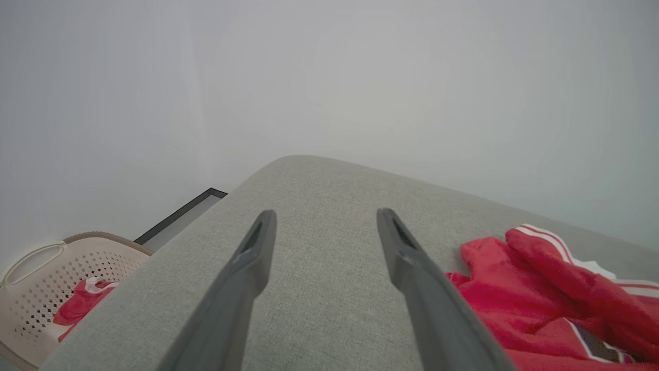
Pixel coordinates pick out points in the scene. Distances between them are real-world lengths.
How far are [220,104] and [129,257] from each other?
16.85 inches

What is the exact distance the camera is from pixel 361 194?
12.65 inches

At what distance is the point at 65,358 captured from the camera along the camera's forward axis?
0.558ft

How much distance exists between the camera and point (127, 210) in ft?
2.078

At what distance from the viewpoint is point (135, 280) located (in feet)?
0.734

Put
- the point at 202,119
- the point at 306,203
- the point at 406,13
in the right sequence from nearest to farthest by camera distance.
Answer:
the point at 306,203, the point at 406,13, the point at 202,119

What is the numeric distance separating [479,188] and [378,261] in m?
0.451

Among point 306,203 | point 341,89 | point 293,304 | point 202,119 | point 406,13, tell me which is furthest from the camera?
point 202,119

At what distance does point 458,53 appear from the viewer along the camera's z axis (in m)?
0.462

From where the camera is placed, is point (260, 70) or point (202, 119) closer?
point (260, 70)

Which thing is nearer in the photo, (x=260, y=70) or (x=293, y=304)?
(x=293, y=304)

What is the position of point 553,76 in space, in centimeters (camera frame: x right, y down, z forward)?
(41.0, -18.6, 44.1)

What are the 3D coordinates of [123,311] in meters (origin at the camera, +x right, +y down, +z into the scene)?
(-0.169, 0.110, 0.199)

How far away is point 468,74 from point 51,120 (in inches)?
30.94

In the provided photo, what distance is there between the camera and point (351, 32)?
0.497 metres

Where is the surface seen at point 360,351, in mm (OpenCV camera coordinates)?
(23, 124, 178)

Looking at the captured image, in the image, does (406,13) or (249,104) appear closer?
(406,13)

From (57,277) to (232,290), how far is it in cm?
69.4

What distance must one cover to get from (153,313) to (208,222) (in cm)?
10.4

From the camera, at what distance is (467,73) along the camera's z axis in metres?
0.474

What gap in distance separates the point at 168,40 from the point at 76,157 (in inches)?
12.94

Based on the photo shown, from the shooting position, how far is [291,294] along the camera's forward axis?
210 millimetres

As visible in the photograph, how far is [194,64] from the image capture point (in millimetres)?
658
